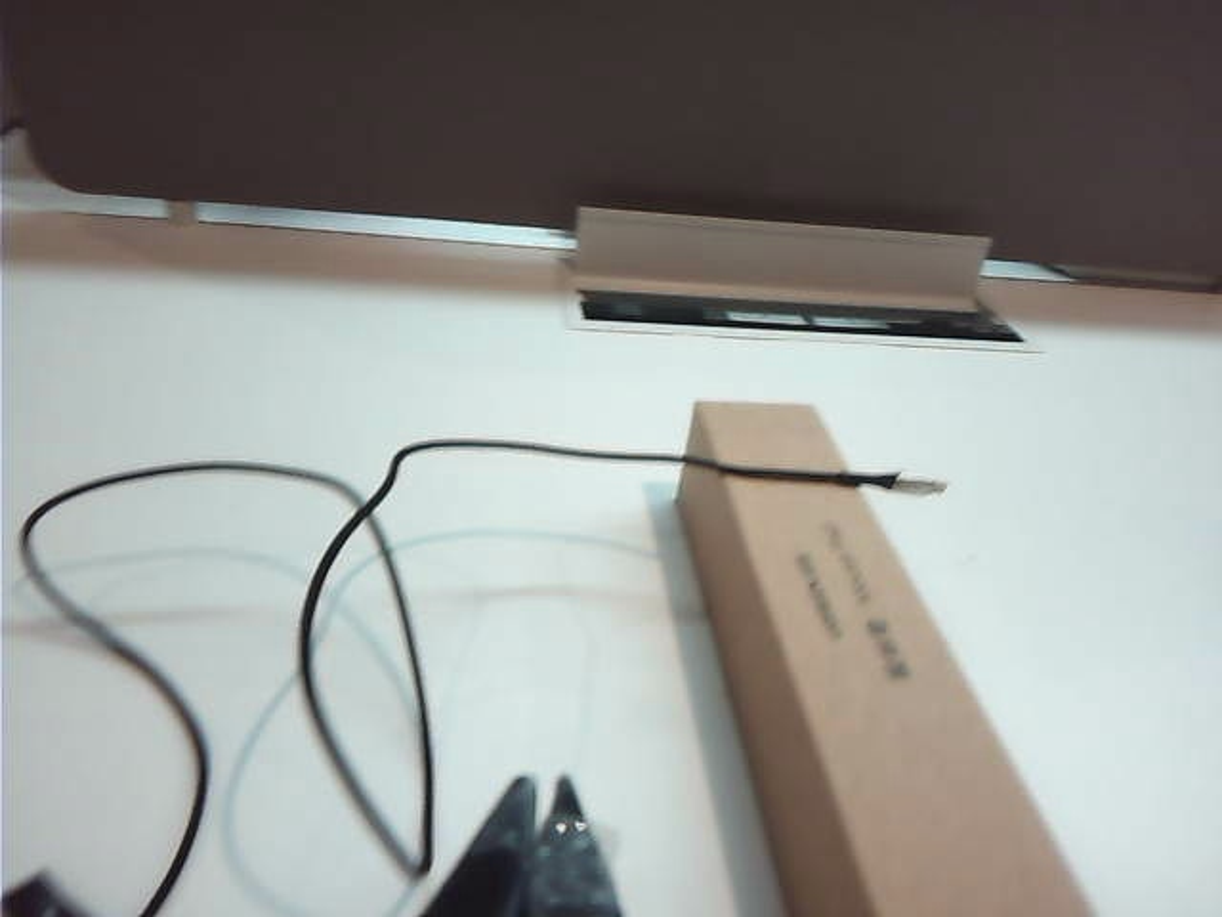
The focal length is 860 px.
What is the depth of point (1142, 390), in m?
0.695
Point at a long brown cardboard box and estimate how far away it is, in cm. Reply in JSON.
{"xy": [898, 807], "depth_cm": 26.5}
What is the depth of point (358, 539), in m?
0.427
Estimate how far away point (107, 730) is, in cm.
32.4
